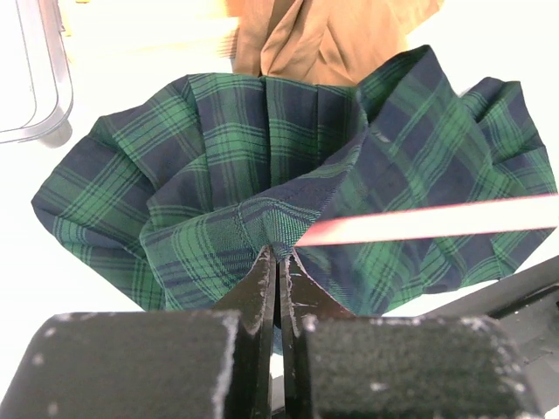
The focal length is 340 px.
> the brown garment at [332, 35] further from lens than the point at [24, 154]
yep
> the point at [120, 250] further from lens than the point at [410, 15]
nope
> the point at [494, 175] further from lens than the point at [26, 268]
yep
